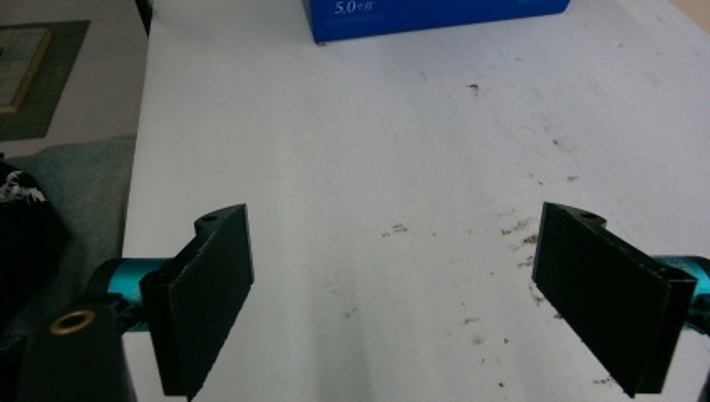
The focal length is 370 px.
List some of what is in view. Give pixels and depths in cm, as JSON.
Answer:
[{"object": "white sheet", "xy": [377, 168], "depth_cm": 25.0}, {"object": "blue box", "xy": [436, 19], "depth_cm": 32.7}]

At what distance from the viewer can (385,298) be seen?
0.665 ft

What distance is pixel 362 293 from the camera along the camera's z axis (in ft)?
0.67

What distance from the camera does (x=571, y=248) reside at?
0.287 ft

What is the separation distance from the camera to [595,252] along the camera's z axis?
0.08m

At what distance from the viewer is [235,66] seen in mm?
303

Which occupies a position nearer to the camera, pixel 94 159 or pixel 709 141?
pixel 709 141

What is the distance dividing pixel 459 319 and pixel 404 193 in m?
0.08

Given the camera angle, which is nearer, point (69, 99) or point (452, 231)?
point (452, 231)

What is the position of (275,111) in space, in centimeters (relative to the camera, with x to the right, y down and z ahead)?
(-6.0, -6.8, 27.6)

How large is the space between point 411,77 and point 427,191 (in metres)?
0.11

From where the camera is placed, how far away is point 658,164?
0.835ft

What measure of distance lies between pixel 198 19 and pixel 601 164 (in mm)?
361

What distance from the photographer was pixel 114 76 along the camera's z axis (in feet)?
4.21

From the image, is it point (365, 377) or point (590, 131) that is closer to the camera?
point (365, 377)

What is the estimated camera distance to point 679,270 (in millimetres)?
64

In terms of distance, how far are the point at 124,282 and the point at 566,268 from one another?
100mm

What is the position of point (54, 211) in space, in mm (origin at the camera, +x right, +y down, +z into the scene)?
(-290, 11, 349)
